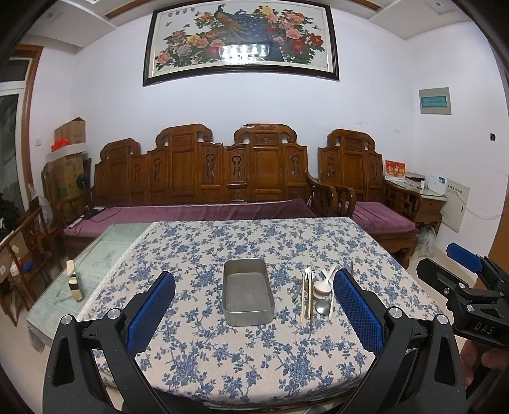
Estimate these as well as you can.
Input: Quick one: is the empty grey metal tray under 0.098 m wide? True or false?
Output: false
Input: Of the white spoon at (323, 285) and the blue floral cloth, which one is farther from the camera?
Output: the white spoon
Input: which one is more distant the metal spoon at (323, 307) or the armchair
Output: the armchair
